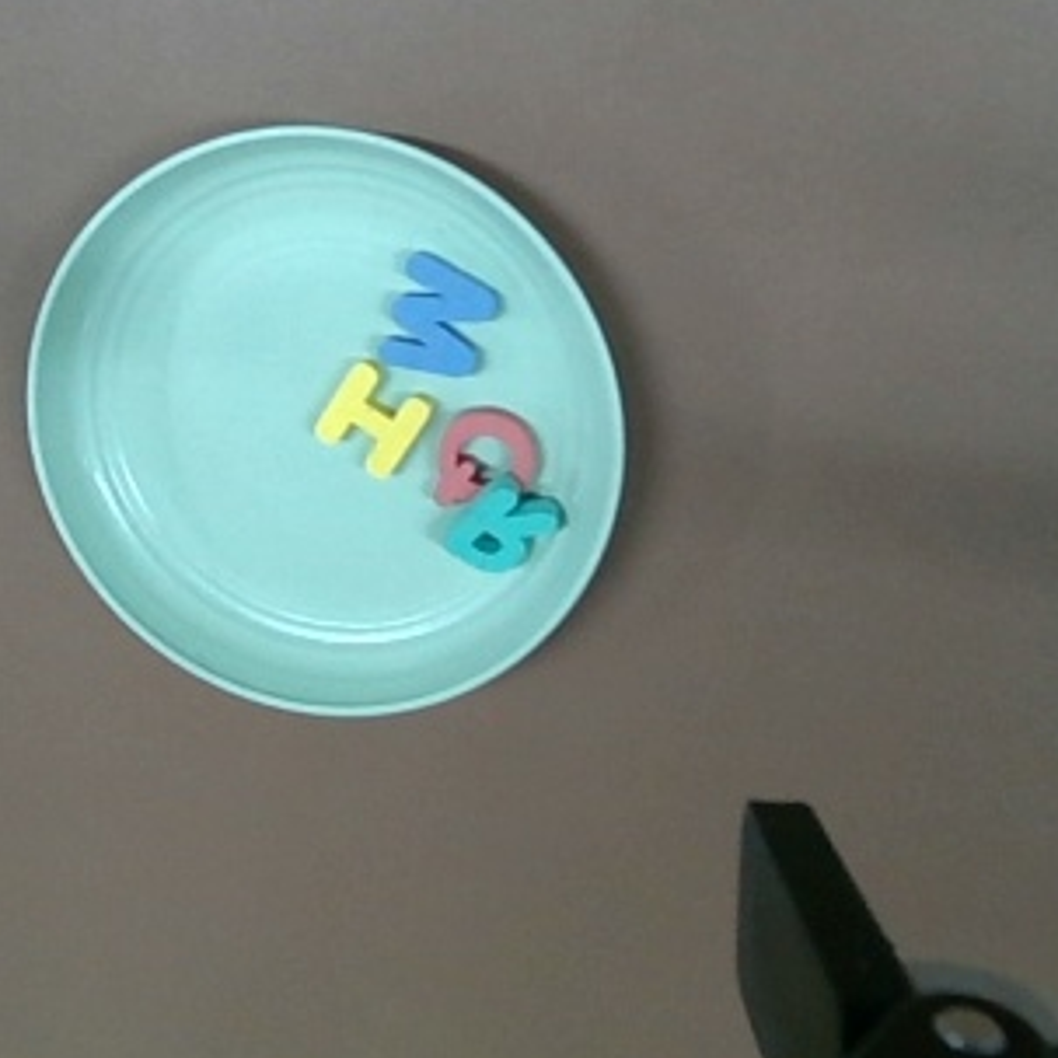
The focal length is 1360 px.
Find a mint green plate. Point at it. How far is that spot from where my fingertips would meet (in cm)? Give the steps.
Where the fingertips would meet: pixel (345, 869), depth ≈ 16.4 cm
Mint green plate: pixel (214, 305), depth ≈ 45.8 cm
Ahead = object depth − fingertip depth = 45.8 − 16.4 = 29.4 cm
Right of the fingertips ≈ -6.2 cm
Down from the fingertips ≈ -8.0 cm
Total distance = √(ahead² + right² + down²) = √(29.4² + (-6.2)² + (-8.0)²) = 31.1 cm
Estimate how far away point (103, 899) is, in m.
0.534
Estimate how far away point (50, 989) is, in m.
0.551
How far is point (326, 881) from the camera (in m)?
0.512
